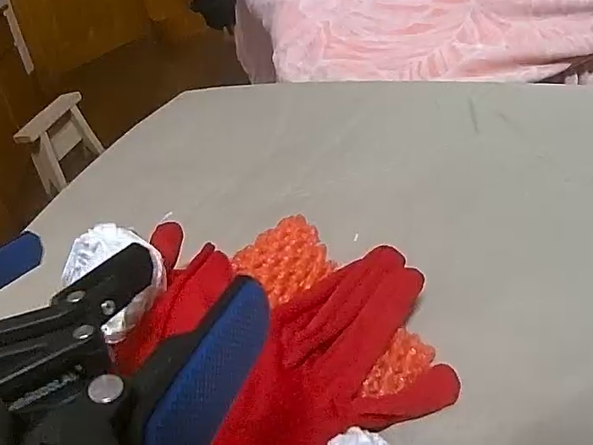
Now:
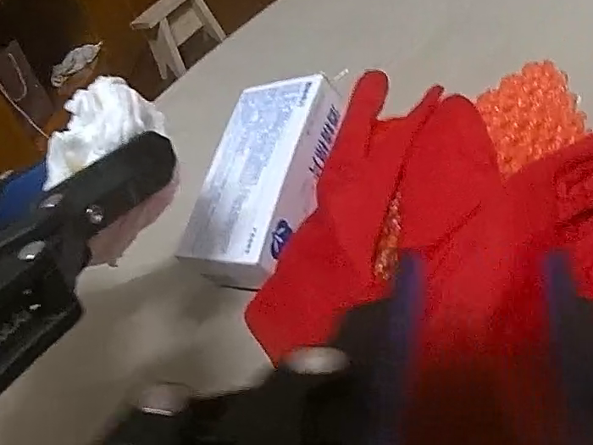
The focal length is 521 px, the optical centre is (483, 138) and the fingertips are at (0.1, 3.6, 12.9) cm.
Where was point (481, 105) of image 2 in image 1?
[236, 262]
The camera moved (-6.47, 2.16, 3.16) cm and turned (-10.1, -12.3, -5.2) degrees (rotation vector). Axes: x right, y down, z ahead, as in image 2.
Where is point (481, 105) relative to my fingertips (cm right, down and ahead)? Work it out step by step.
Same point in image 1: (236, 262)
Lens distortion: too large to triangulate
Depth by eye ≈ 20.4 cm
Right of the camera = (x - centre x) · depth / focal length = (481 - 483) · 20.4 / 521 = -0.1 cm
Down from the camera = (y - centre y) · depth / focal length = (105 - 138) · 20.4 / 521 = -1.3 cm
Offset = (right, down, depth) - fingertips = (-0.1, -1.3, 20.4) - (0.1, 3.6, 12.9) = (-0.2, -4.9, 7.5) cm
If I closed now, would that point be between the fingertips? no
